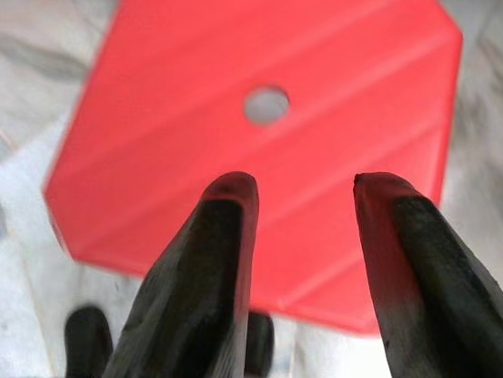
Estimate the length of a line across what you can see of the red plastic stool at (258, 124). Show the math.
Actual size ≈ 26.4 cm
Endpoints: (90, 78), (442, 175)
Size in the image = sqrt((442 - 90)^2 + (175 - 78)^2) = 365 px
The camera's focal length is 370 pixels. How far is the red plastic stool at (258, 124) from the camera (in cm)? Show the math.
Distance = focal length * actual size / size in the image = 370 * 26.4 / 365 = 26.8 cm
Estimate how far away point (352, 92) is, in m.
0.265
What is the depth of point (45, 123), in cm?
72.4
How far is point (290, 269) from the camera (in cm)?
23.5
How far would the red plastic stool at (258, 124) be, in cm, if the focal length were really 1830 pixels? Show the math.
Distance = focal length * actual size / size in the image = 1830 * 26.4 / 365 = 132.4 cm
